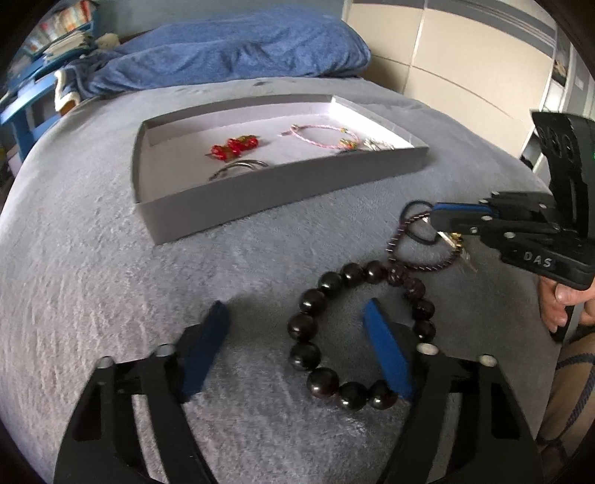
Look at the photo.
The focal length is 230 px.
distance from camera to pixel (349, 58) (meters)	0.73
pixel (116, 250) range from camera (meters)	0.12
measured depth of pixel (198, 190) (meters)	0.12
